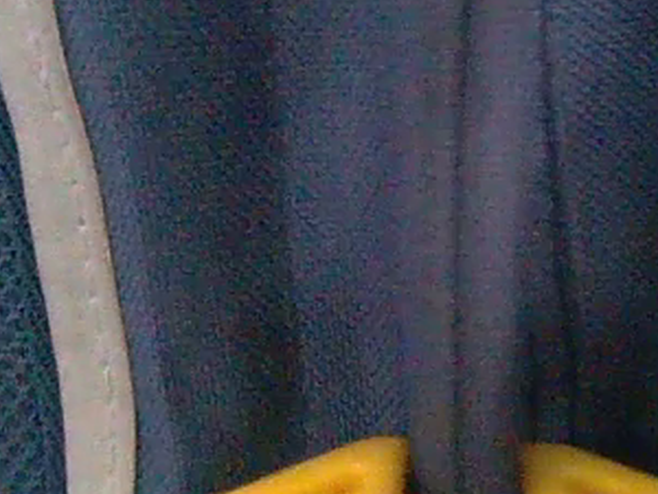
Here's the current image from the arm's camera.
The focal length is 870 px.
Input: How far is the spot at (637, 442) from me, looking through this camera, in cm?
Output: 9.0 cm
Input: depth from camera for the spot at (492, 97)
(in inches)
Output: 3.0 in
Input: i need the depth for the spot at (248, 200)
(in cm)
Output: 10.0 cm
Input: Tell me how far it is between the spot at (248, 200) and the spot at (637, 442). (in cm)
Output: 5.0 cm
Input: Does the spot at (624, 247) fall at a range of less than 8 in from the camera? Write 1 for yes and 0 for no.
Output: 1
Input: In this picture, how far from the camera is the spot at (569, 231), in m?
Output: 0.087 m
